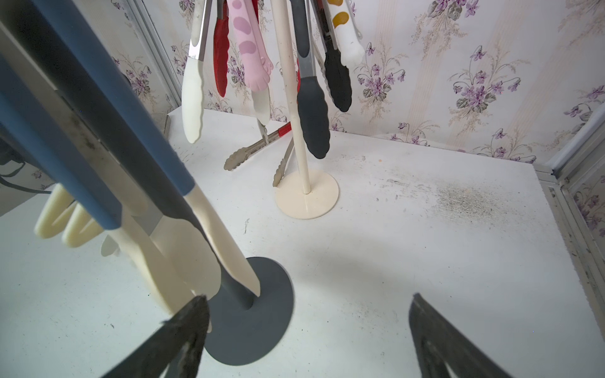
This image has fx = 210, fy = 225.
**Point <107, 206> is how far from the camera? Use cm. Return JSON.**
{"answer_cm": 10.0}

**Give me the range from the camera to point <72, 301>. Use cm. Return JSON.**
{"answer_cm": 34.8}

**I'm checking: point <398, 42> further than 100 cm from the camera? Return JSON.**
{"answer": false}

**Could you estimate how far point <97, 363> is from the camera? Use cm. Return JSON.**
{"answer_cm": 28.8}

